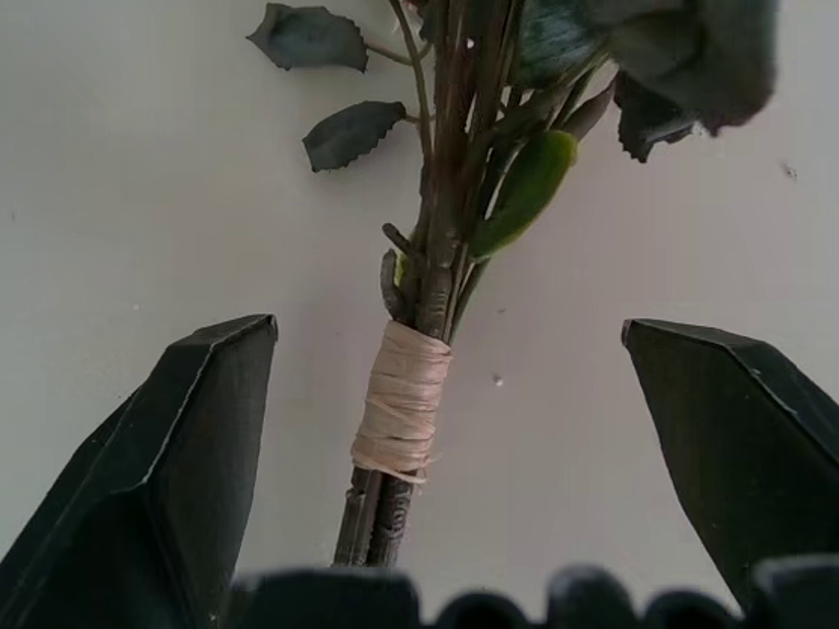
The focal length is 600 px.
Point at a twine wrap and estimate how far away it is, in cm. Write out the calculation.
Position in the image: (400, 406)
Endpoints: (386, 472), (421, 333)
Span in the image = √((421 - 386)² + (472 - 333)²) = 143 px
True span ≈ 2.7 cm
Depth = focal length · true span / span in the image = 600 · 2.7 / 143 = 11.3 cm
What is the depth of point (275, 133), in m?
0.17
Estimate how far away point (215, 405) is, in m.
0.07
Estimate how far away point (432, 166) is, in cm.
12.0
